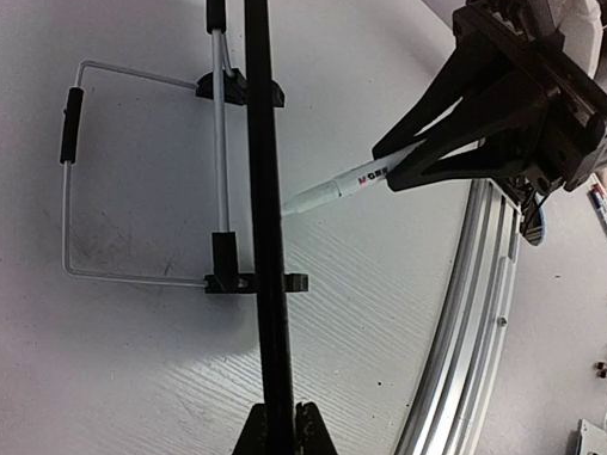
Tell me the distance from the viewpoint to the spot at pixel (363, 100). I need it in millimeters.

415 millimeters

Taking 100 millimeters as the threshold, is the spot at pixel (78, 96) beyond it from the camera? Answer yes or no.

Yes

Estimate how far from the lens the spot at pixel (417, 296) is. I need it in millimeters.

380 millimeters

What is the distance between the camera and the spot at pixel (534, 418) in millimeters?

428 millimeters

